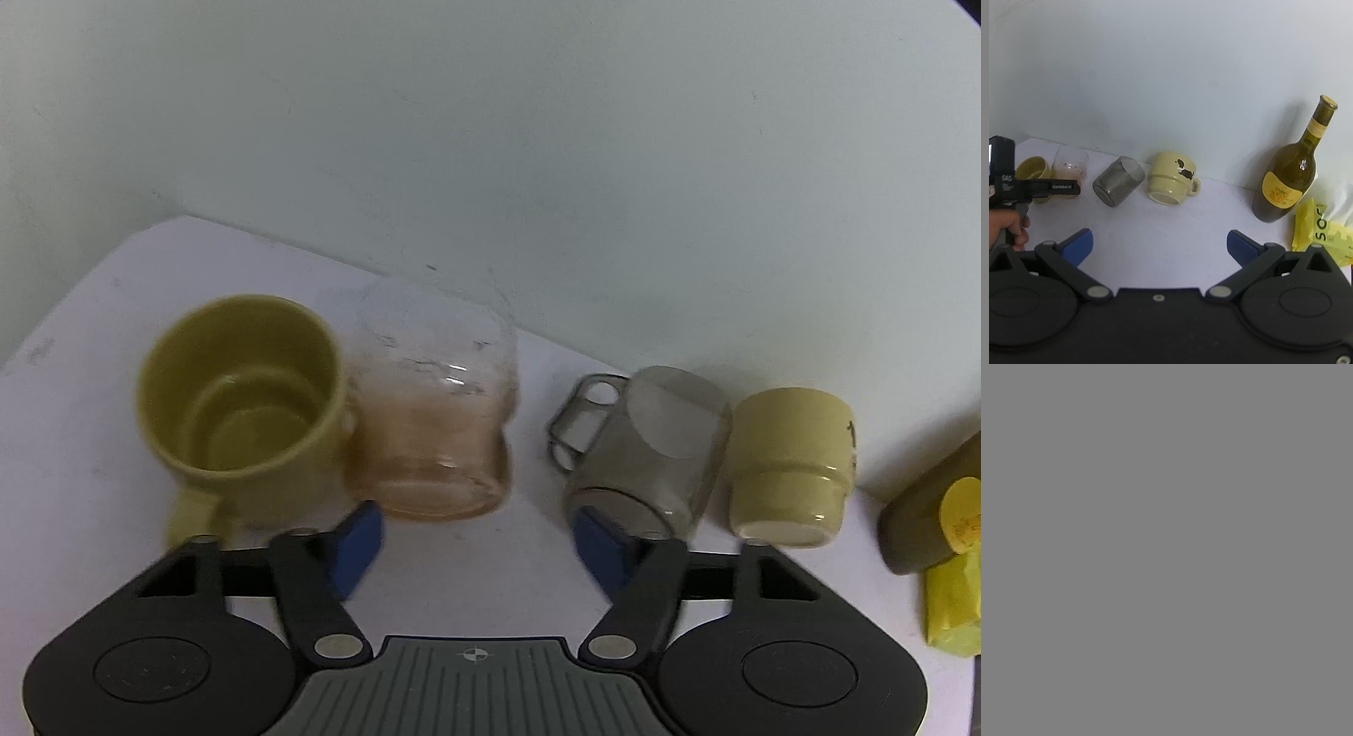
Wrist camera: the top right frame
Operator: What's nearer the camera in this picture, point 1132,23 or the yellow tissue pack at pixel 1328,232?
Robot: point 1132,23
Operator: Is the wine bottle at pixel 1291,167 more than 0.7 metres from where the picture was taken?
Robot: no
Operator: i need the depth for the white table at pixel 1168,232
Robot: 0.369 metres
Operator: If I'm looking through this camera, how far away is point 1068,108?
Robot: 0.383 metres
Operator: How far is point 1068,108 located from the yellow tissue pack at pixel 1328,232?
Robot: 0.592 metres
Operator: Give me the depth of point 1098,234.
Robot: 0.356 metres
Operator: Where along the depth axis is point 1216,167, counting from the camera?
Robot: 0.436 metres
